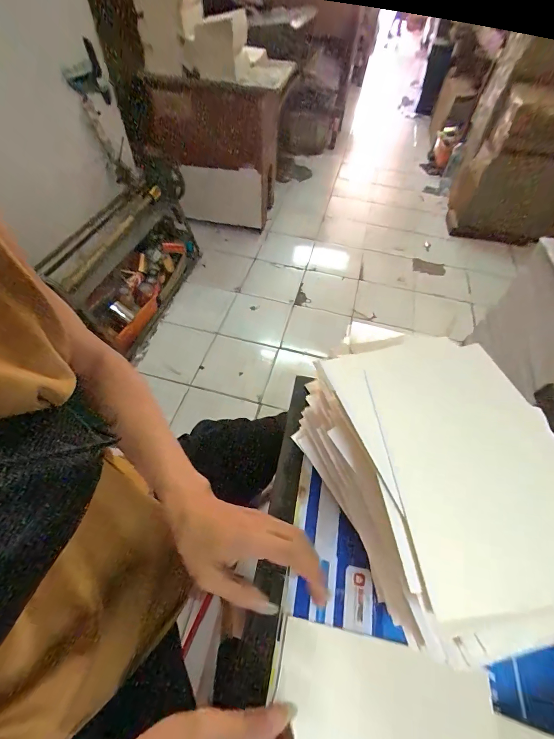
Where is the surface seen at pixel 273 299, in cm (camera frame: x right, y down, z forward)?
(-1.8, -37.2, 171.7)

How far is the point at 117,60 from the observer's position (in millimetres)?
1313

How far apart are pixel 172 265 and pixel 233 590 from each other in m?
1.56

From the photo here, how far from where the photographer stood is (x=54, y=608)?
0.32m

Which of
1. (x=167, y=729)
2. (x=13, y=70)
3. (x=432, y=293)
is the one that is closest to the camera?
(x=167, y=729)

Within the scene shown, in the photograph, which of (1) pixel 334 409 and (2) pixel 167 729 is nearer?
(2) pixel 167 729

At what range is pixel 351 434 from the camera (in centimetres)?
31.3

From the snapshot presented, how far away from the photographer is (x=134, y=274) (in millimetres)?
1441

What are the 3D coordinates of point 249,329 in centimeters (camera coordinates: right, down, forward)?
(-14.1, -20.8, 166.1)

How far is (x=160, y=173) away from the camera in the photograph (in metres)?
1.62

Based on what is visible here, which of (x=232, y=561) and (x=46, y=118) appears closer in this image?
(x=232, y=561)

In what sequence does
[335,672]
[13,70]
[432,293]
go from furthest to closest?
[432,293]
[13,70]
[335,672]

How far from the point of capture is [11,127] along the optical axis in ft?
4.32

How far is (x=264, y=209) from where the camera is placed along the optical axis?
173.6 cm

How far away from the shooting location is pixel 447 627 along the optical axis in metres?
0.23

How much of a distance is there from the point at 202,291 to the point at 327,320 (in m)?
0.70

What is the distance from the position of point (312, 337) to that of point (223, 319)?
0.49 m

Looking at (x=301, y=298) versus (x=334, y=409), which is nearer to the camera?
(x=334, y=409)

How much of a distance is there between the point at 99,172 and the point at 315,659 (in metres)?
1.75

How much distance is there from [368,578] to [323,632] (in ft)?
0.22

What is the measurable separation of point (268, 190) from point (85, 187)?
2.706ft

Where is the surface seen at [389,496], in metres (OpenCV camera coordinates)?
(0.096, 0.109, 0.277)

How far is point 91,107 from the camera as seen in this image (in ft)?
4.12
